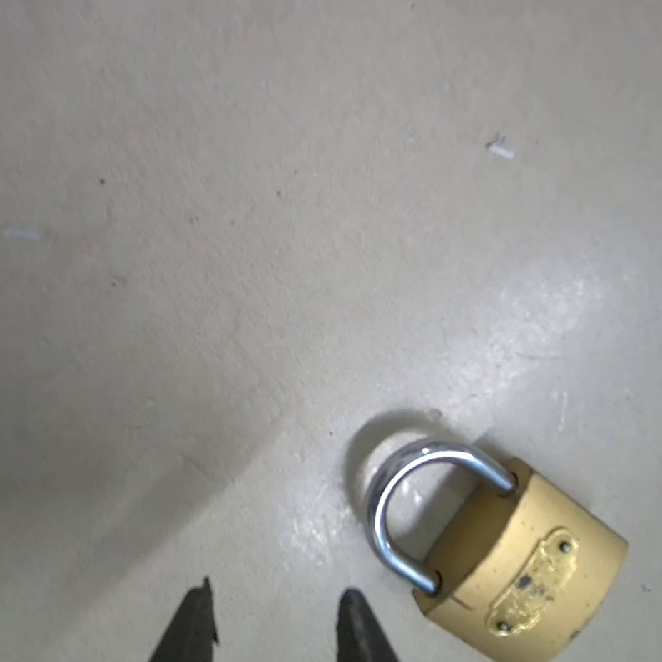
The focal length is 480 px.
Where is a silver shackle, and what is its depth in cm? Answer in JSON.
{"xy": [430, 452], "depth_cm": 13.2}
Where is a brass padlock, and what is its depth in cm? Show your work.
Position in the image: (516, 574)
Edge pixels: (380, 466), (586, 623)
Span in pixels = sqrt((586 - 380)**2 + (623 - 466)**2) = 259 px
Actual span ~ 7.0 cm
Distance = focal length * actual span / span in pixels = 480 * 7.0 / 259 = 13.0 cm
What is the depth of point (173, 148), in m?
0.112
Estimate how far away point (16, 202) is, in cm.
11.0
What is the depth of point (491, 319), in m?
0.130
